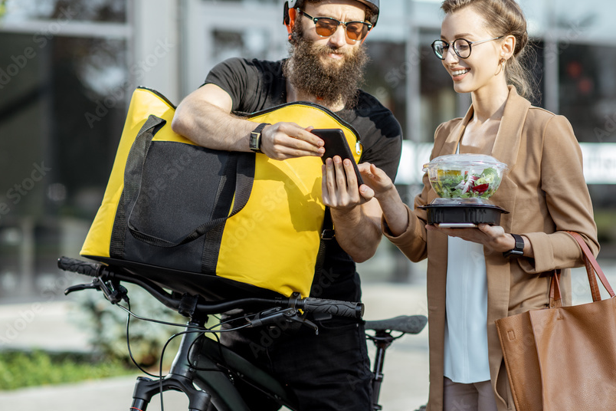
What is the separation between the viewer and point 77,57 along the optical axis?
9207mm

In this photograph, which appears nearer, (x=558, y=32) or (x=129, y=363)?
(x=129, y=363)

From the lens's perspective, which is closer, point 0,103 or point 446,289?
point 446,289

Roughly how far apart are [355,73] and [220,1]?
7.67m

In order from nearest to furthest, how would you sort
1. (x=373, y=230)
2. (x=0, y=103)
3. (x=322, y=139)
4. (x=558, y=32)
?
1. (x=322, y=139)
2. (x=373, y=230)
3. (x=0, y=103)
4. (x=558, y=32)

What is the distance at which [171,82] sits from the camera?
9.30m

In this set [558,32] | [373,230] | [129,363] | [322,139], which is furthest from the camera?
[558,32]

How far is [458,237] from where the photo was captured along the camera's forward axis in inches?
82.2

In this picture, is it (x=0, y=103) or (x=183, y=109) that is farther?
(x=0, y=103)

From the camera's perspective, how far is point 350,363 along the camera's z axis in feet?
7.65

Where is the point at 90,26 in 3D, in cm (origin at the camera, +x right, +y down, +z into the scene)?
(-271, -224, 920)

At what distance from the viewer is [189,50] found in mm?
9273

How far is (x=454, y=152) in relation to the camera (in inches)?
88.2

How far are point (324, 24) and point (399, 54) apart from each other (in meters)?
8.49

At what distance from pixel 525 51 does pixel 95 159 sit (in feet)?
25.4

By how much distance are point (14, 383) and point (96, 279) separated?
4118 millimetres

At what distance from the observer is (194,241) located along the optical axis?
6.28 ft

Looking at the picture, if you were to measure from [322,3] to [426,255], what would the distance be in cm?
88

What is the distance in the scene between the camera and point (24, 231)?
9.15 metres

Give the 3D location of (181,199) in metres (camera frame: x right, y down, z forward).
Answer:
(-0.33, -0.02, 1.93)

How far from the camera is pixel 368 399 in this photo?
2.37 meters

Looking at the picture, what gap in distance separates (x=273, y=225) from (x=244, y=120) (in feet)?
1.04

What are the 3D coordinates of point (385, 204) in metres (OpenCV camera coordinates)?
(0.24, 0.00, 2.24)
